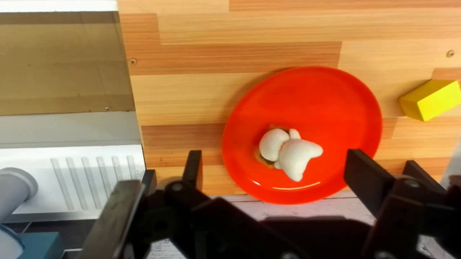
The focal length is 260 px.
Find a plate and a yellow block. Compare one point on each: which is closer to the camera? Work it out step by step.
Plate: at (311, 99), depth ≈ 29.5 cm
Yellow block: at (436, 96), depth ≈ 24.5 cm
Comparison: 24.5 < 29.5
Answer: yellow block
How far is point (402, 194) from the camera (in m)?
0.11
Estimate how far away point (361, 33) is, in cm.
26.2
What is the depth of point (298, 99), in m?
0.30
